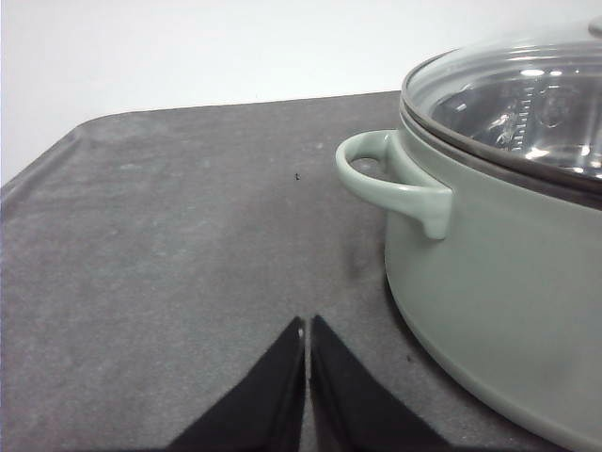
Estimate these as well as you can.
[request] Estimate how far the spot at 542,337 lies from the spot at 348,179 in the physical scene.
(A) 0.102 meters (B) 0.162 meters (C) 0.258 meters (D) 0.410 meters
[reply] (A)
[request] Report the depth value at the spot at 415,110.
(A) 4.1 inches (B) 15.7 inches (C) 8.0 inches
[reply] (C)
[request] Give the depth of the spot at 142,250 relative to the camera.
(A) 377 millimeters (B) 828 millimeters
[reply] (A)
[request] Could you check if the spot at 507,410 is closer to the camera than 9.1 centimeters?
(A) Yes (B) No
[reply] (B)
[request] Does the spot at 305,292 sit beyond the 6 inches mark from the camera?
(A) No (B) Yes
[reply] (B)
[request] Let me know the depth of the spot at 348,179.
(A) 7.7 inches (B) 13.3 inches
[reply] (A)
